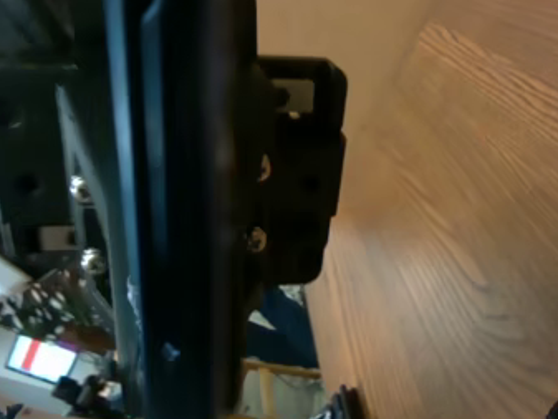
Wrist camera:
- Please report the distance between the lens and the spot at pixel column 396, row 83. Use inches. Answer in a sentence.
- The spot at pixel column 396, row 83 lies at roughly 34 inches from the camera.
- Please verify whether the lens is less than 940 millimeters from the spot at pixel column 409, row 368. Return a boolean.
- True
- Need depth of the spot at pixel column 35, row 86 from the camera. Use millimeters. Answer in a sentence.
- The camera is separated from the spot at pixel column 35, row 86 by 143 millimeters.
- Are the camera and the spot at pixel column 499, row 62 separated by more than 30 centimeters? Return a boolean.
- True
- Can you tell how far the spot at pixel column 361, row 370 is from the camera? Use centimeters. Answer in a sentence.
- The camera is separated from the spot at pixel column 361, row 370 by 61 centimeters.
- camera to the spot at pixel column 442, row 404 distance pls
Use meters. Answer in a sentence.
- In this image, the depth of the spot at pixel column 442, row 404 is roughly 0.47 meters.
